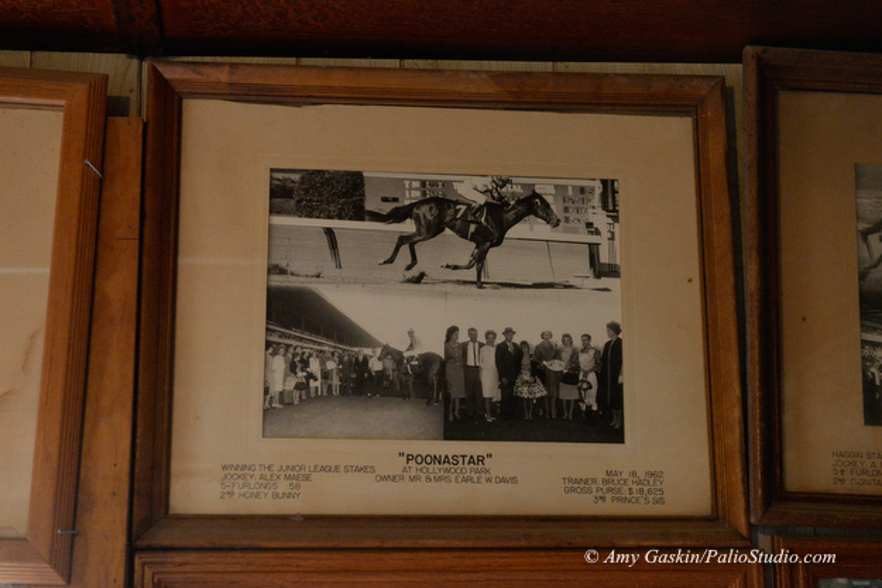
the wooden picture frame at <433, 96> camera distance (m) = 0.777
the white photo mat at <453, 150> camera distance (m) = 0.772
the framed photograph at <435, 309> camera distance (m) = 0.752
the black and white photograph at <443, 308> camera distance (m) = 0.752
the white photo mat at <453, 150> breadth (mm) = 473
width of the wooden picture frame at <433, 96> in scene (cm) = 52.9
